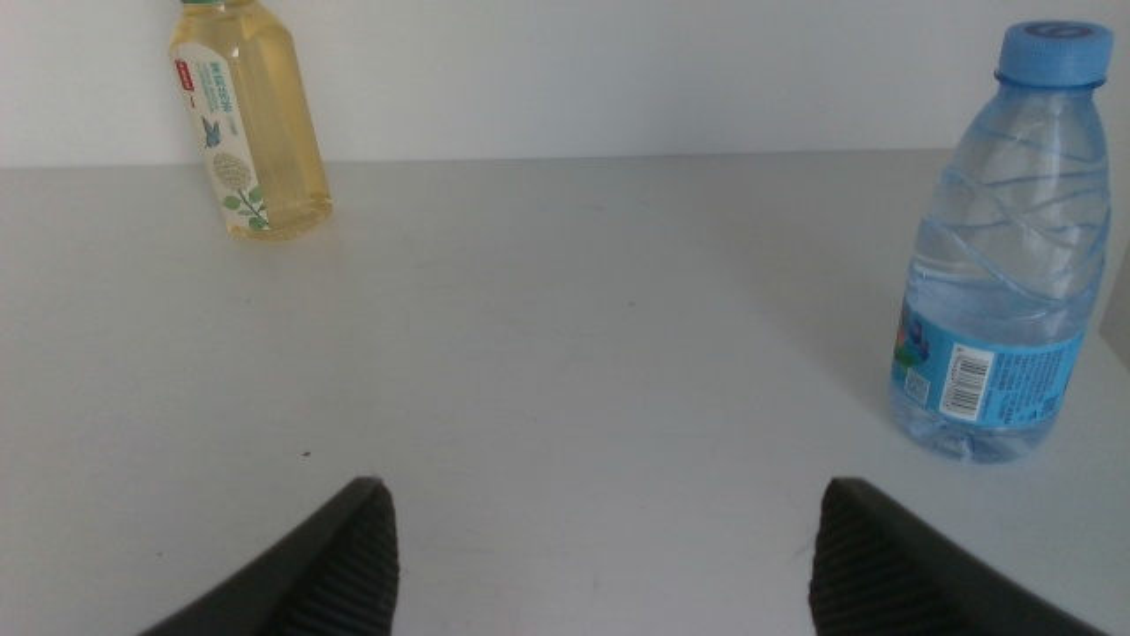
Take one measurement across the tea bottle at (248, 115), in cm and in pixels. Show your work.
Actual size ≈ 7.1 cm
Edge pixels: (194, 130), (307, 101)
Size in the image = √((307 - 194)² + (130 - 101)²) = 117 px
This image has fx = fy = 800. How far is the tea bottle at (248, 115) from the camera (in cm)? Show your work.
Depth = focal length × actual size / size in the image = 800 × 7.1 / 117 = 48.5 cm
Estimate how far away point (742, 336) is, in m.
0.414
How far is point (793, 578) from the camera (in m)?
0.290
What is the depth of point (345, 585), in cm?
9.4
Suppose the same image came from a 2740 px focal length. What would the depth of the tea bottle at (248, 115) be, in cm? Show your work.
Depth = focal length × actual size / size in the image = 2740 × 7.1 / 117 = 166.3 cm
